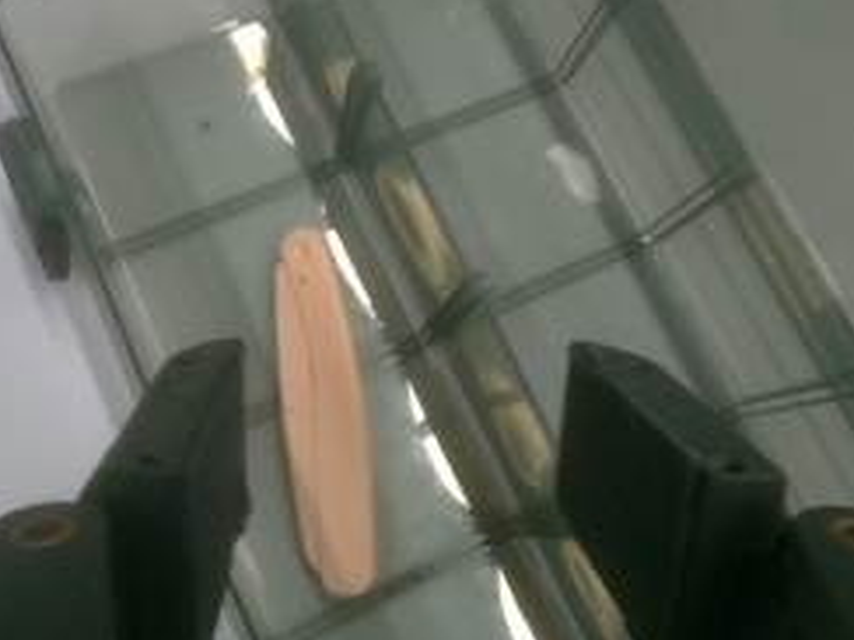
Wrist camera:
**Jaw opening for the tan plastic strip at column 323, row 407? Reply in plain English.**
18 mm, roughly.

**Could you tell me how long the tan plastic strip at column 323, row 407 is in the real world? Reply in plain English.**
Roughly 81 mm.

